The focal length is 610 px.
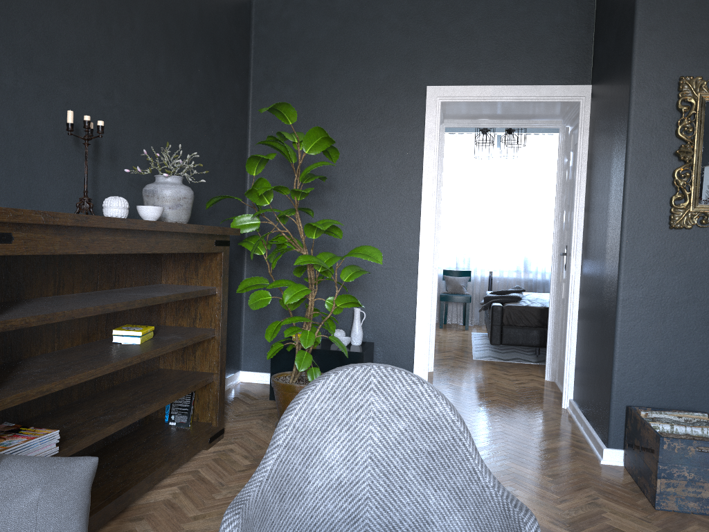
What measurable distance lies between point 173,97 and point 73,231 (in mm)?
1754

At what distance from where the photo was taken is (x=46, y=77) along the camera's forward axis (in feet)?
8.16

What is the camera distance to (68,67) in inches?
103

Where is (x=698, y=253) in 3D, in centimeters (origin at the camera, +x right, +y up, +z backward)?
(177, 11, -316)

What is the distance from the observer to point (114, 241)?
2.27 meters

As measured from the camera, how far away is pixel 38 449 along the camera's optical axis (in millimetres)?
1957

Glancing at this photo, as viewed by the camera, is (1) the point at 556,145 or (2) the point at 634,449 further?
(1) the point at 556,145

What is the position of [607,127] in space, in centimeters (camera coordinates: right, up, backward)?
(152, 89, -368)

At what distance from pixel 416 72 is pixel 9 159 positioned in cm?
299

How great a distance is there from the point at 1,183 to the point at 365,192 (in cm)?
273

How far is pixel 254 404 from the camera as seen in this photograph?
4.14 metres

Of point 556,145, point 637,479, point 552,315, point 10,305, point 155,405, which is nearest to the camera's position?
point 10,305

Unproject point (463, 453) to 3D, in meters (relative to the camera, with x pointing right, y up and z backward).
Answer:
(0.25, -0.41, -1.41)

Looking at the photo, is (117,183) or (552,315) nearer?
(117,183)

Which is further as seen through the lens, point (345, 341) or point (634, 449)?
point (345, 341)

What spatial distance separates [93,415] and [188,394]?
85 cm

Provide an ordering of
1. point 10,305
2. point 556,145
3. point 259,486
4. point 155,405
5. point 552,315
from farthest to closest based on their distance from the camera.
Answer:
point 556,145, point 552,315, point 155,405, point 10,305, point 259,486

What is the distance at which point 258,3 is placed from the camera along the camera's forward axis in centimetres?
469

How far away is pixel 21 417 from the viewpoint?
7.79 ft

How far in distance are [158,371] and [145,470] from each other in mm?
778

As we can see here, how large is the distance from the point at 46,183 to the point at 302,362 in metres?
1.58

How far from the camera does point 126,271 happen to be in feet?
10.0

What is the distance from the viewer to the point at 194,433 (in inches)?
126
